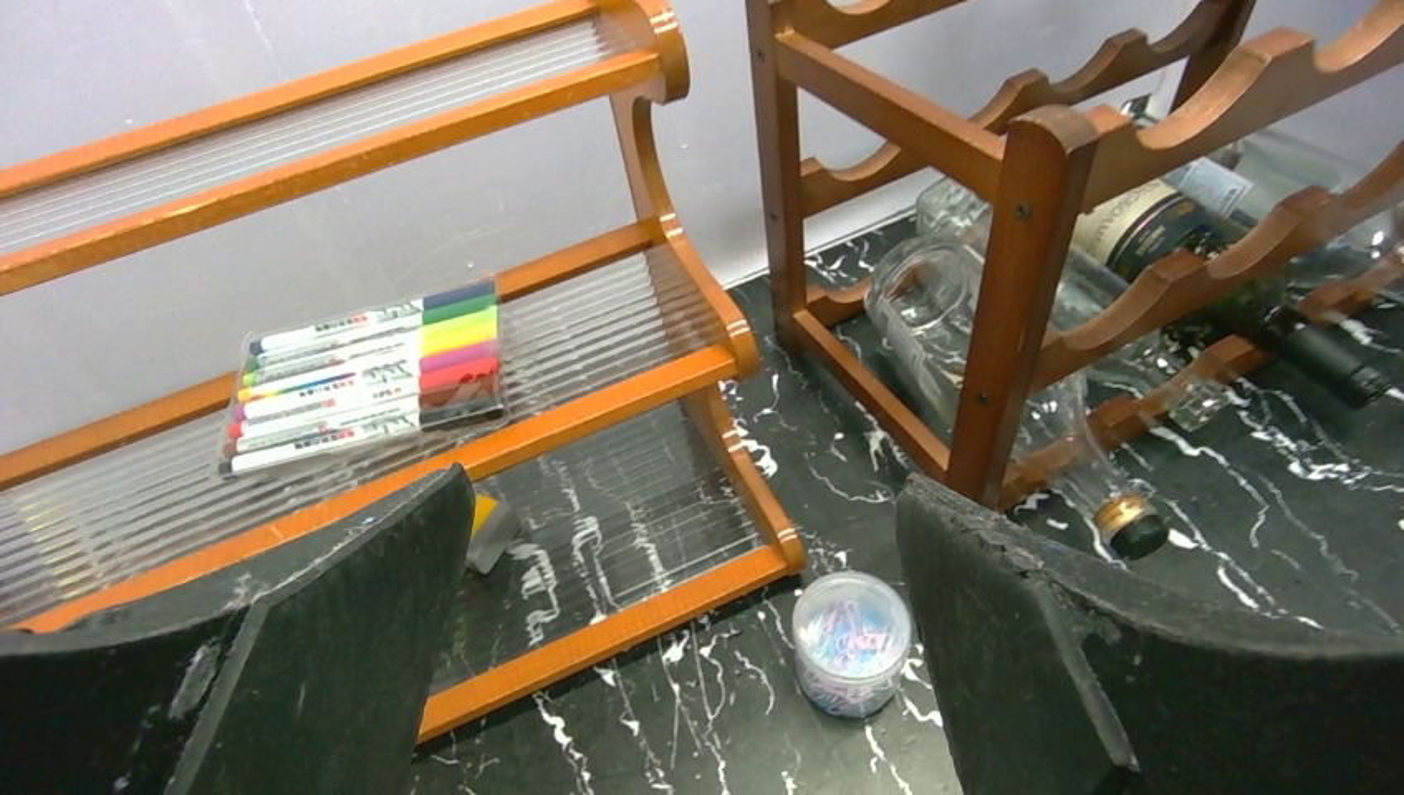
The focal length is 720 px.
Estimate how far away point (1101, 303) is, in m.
0.502
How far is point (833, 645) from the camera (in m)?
0.357
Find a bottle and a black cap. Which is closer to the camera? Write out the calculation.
Bottle: pixel (919, 302), depth ~ 53.8 cm
Black cap: pixel (1143, 537), depth ~ 36.9 cm
Compare the depths: 36.9 < 53.8
Closer: black cap
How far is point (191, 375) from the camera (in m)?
0.525
